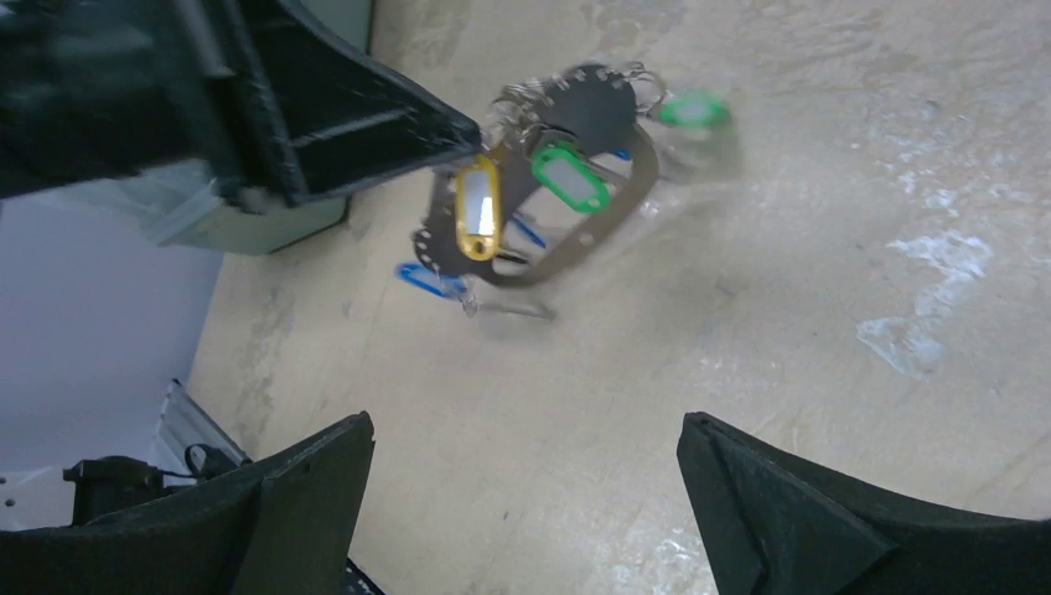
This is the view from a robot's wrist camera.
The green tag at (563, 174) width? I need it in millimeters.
20
